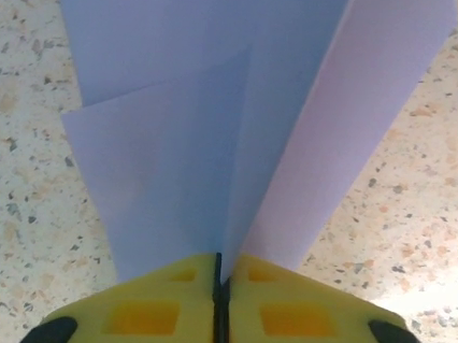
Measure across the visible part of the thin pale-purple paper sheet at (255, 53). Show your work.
Real size ≈ 9.6 cm
Edge pixels: (78, 77), (449, 29)
Apparent size = √((449 − 78)² + (77 − 29)²) = 374 px
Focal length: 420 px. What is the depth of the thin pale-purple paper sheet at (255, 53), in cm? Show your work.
Distance = focal length × real size / apparent size = 420 × 9.6 / 374 = 10.8 cm
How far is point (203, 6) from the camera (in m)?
0.109
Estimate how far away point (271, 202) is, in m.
0.105
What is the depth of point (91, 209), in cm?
11.2
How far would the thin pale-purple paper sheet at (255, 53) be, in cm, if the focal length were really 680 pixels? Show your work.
Distance = focal length × real size / apparent size = 680 × 9.6 / 374 = 17.5 cm
